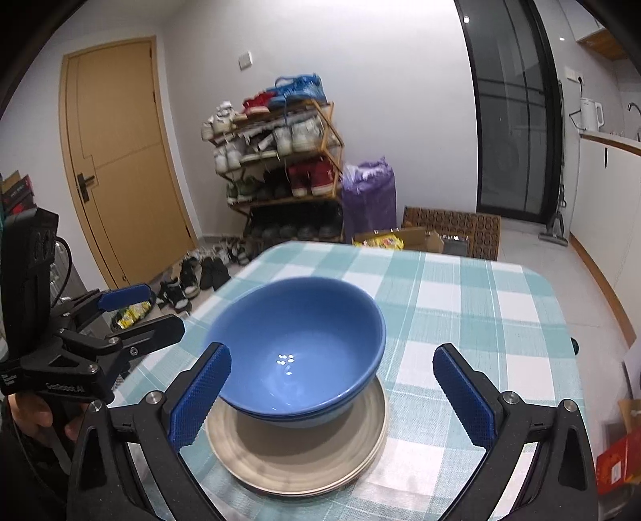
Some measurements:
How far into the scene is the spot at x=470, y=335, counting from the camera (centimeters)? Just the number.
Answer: 31.3
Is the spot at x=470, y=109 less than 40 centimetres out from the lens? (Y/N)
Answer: N
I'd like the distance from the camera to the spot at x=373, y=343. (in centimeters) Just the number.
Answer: 20.9
